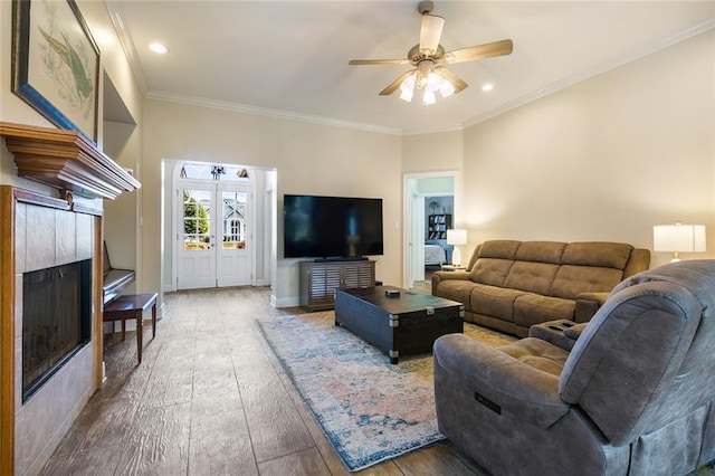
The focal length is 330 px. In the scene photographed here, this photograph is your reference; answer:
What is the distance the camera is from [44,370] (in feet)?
5.60

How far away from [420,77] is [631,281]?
226cm

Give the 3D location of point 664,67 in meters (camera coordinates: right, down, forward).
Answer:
(2.96, -1.64, 3.16)

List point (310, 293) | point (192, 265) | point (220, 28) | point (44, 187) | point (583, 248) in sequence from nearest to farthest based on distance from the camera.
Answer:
1. point (44, 187)
2. point (220, 28)
3. point (583, 248)
4. point (310, 293)
5. point (192, 265)

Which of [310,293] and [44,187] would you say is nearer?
[44,187]

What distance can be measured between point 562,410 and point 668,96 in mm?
3573

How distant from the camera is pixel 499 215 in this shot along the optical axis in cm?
496

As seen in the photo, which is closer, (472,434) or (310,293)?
(472,434)

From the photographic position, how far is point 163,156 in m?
4.36

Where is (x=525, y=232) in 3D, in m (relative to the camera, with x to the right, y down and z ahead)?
(2.35, -0.07, 4.59)

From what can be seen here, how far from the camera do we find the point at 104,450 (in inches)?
68.1

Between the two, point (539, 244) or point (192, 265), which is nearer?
point (539, 244)

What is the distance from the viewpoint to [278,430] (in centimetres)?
191

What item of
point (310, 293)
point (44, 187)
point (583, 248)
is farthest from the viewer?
point (310, 293)

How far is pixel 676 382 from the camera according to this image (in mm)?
1074

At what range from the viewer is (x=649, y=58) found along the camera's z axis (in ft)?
10.7

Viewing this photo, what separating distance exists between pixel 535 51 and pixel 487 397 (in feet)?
11.1

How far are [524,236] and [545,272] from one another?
2.83 ft

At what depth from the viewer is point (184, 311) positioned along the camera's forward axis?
475 cm

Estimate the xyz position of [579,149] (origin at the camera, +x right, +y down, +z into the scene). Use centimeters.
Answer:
(264, -106, 391)

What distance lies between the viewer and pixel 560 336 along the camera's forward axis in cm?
200

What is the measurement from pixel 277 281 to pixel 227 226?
2633mm

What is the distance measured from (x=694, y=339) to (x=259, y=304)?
4993 mm
